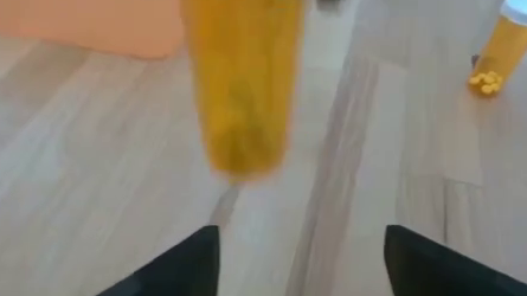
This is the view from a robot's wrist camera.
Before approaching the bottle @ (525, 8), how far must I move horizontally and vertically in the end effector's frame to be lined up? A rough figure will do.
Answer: It's 138 millimeters to the right and 72 millimeters up.
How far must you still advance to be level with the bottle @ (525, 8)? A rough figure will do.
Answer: Approximately 145 millimeters.
